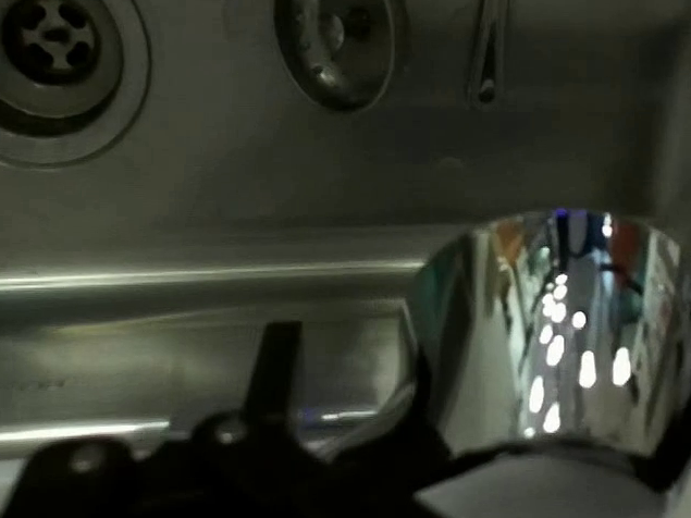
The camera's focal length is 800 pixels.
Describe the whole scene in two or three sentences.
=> The view looks down into a dim, metal sink with a drain at the top left, a round metal strainer-like piece at the top center and a thin metal handle to its right. A shiny, curved, mirror-like object on the right reflects bright lights and blurred colors. Dark, out-of-focus parts cover much of the bottom edge.
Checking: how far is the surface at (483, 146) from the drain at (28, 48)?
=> 9.4 inches
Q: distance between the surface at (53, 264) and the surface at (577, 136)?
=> 11.6 inches
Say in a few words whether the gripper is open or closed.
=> Can't tell from this view
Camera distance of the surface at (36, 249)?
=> 17.2 inches
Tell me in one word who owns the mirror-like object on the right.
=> Unknown
